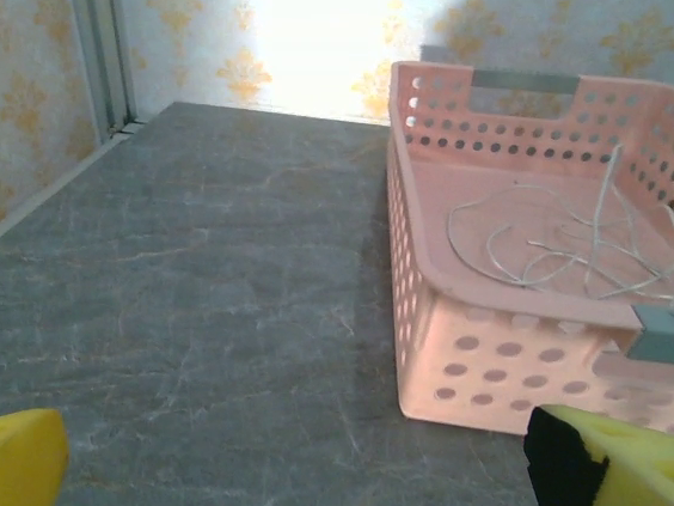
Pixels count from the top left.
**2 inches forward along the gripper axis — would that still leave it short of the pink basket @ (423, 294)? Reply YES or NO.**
YES

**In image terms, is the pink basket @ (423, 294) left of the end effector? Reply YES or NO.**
NO

